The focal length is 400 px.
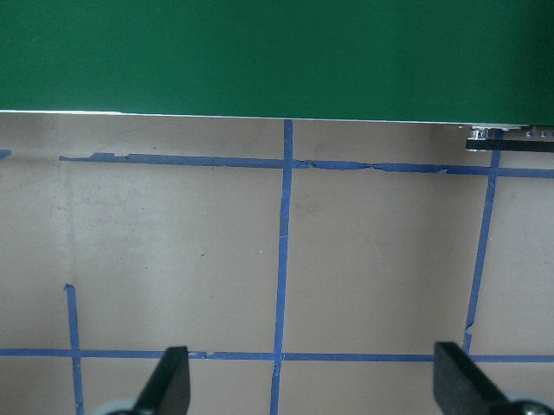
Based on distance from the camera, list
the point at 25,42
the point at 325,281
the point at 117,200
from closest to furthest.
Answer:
the point at 25,42 → the point at 117,200 → the point at 325,281

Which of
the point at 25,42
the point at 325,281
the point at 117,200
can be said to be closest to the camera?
the point at 25,42

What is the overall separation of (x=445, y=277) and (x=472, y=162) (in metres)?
0.141

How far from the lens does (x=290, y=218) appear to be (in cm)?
46.7

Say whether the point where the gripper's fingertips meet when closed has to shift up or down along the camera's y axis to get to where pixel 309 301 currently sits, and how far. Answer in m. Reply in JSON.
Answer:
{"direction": "down", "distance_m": 0.057}

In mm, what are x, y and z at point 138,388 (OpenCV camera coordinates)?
(-177, 229, 507)

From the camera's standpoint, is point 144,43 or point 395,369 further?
point 395,369

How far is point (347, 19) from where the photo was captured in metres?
0.356

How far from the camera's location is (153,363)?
50.0 centimetres

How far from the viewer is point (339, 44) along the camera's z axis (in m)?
0.360

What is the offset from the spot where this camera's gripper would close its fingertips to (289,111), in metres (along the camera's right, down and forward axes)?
(-0.002, -0.146, 0.207)

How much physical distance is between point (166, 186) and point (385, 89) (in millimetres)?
254

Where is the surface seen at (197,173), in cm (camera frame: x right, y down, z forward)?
(-9.1, -3.8, 45.2)

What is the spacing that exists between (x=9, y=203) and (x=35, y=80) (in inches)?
6.63

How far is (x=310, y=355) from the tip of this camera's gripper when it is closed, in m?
0.370

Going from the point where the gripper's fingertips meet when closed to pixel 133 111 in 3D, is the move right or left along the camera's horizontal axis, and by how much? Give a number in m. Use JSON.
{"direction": "left", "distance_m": 0.142}

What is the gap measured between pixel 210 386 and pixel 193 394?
0.025 metres

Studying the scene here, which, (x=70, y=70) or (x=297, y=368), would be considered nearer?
(x=70, y=70)

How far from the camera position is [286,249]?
1.557ft

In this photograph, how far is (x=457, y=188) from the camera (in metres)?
0.467

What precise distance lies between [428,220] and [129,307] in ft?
1.217

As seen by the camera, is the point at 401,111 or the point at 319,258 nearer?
the point at 401,111

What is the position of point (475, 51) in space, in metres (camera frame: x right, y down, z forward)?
(0.179, -0.142, 0.365)

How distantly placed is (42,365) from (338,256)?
38.8 centimetres

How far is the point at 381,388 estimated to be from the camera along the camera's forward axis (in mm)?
520

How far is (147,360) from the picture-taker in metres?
0.499

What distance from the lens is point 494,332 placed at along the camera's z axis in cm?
50.9
